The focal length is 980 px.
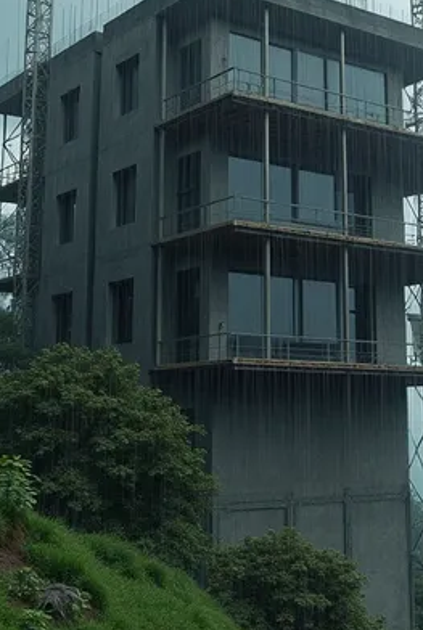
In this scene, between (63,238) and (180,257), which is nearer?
(180,257)

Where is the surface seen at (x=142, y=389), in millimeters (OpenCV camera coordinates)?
(-1659, 1793, 23898)

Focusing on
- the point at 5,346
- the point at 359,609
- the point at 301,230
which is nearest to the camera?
the point at 359,609

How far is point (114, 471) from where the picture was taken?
21.5 meters

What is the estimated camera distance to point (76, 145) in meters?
36.4

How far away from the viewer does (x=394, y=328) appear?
111 ft

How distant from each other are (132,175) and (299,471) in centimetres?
1139

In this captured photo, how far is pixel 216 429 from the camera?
29139mm

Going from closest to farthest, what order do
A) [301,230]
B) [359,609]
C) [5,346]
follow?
[359,609], [301,230], [5,346]

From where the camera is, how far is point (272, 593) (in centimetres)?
2075

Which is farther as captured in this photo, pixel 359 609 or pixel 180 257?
pixel 180 257

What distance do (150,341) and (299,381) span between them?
4.89 meters

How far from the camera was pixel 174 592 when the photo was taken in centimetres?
1531

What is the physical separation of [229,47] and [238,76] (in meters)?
1.03

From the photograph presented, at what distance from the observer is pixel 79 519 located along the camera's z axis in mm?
21639

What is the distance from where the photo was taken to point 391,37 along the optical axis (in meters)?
33.4

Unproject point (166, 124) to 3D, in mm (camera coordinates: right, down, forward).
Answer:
(-1438, -6076, 30972)

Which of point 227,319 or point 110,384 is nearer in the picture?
point 110,384

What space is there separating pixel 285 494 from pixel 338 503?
2.37 meters

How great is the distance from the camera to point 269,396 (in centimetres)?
3036

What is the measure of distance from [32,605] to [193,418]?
1873 cm

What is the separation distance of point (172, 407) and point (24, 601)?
1262 centimetres

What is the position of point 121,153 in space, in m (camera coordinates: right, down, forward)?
(-3.09, -5.56, 33.54)
